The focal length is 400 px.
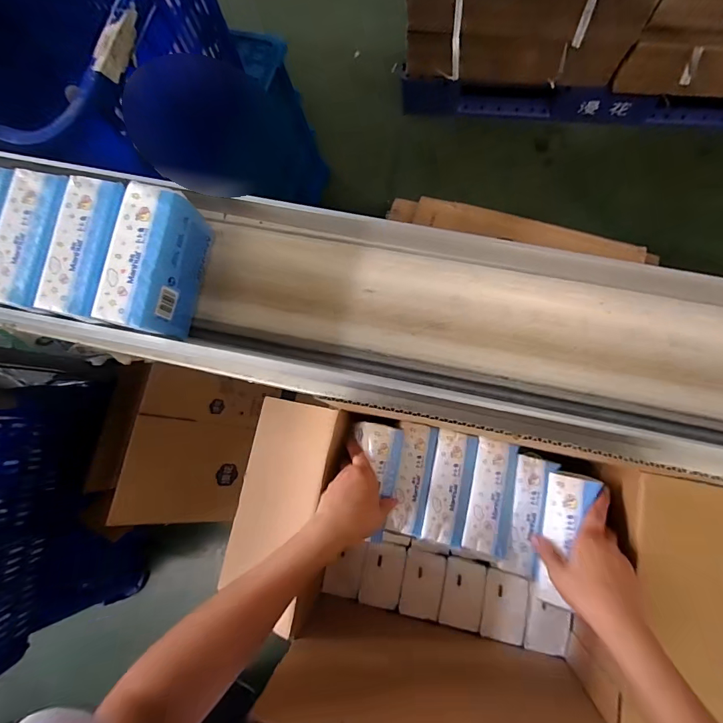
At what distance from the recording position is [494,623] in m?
0.54

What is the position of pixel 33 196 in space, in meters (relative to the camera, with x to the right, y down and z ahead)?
(-0.327, -0.164, 0.402)

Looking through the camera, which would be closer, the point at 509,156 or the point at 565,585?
the point at 565,585

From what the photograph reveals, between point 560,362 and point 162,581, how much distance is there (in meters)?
1.42

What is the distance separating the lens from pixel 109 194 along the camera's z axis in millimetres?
398

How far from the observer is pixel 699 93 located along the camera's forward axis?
1.11 metres

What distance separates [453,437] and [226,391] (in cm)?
68.6

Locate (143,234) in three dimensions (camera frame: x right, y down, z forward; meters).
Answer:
(-0.211, -0.123, 0.392)

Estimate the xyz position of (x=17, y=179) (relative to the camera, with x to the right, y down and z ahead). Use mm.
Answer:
(-342, -181, 401)

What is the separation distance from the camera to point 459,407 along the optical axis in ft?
1.47

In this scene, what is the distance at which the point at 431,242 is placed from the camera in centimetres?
44.3

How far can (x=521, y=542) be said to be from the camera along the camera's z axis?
475 millimetres

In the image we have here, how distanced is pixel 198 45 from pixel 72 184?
508 mm

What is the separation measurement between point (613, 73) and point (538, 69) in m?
0.20

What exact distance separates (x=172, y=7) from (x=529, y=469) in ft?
2.89

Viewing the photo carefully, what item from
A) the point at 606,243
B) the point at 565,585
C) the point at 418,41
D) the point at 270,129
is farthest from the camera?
the point at 418,41

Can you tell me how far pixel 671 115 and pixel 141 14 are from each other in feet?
4.80

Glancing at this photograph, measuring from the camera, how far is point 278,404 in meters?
0.55

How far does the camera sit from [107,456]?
1047 mm

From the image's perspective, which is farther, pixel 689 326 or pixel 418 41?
pixel 418 41

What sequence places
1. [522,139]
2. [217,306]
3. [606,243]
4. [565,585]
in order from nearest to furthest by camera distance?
[565,585] → [217,306] → [606,243] → [522,139]

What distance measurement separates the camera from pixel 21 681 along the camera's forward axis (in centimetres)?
90.5

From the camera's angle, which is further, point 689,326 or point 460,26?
point 460,26
